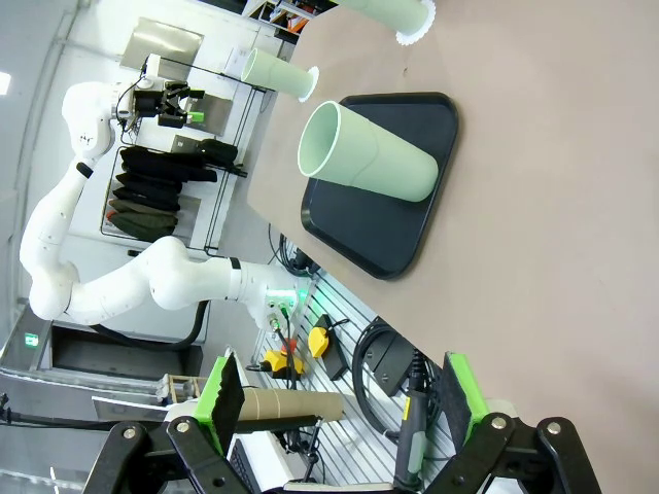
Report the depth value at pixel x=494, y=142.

371 mm

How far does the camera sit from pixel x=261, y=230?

2791 mm

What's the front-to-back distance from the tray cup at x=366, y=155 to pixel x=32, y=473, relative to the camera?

1756 mm

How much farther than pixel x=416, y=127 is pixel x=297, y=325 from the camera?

403 mm

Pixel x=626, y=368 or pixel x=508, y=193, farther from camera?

Pixel x=508, y=193

